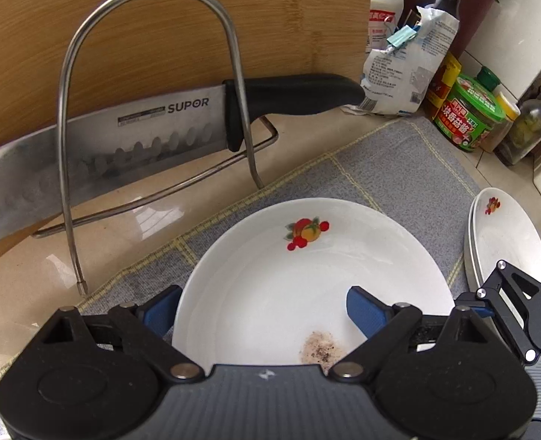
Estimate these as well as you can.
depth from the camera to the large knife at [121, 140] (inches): 4
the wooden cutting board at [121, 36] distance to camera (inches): 3
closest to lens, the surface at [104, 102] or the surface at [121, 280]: surface at [104, 102]
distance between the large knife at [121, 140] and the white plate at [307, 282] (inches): 5
